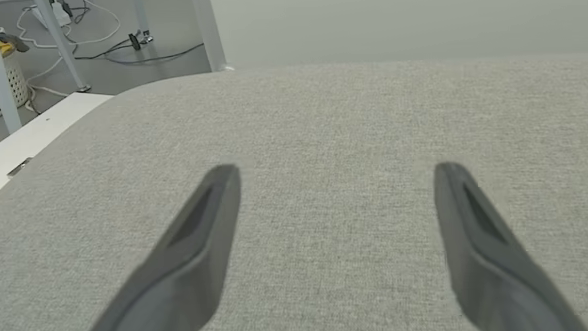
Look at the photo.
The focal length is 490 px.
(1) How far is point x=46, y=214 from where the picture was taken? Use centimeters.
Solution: Point x=46, y=214 sits about 34.4 cm away.
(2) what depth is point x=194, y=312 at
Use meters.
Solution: About 0.080 m from the camera.
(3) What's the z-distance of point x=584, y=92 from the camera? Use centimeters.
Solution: Its depth is about 34.1 cm.
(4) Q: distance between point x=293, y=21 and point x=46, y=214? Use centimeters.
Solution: Straight line: 47.2 cm.
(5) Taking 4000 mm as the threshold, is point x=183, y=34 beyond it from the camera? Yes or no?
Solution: No
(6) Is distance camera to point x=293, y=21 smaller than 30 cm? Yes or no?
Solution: No
